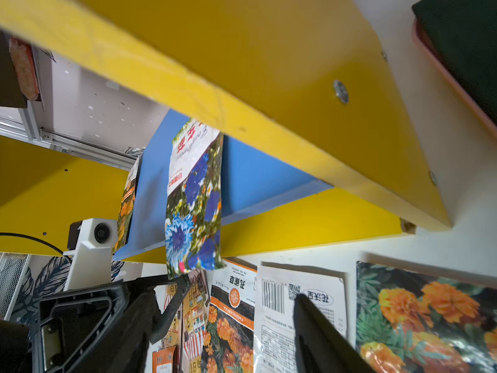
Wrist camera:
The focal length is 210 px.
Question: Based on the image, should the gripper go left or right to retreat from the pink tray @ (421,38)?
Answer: Left

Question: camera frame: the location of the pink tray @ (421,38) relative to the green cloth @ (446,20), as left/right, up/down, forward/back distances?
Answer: 6 millimetres left / 4 millimetres down / 14 millimetres forward

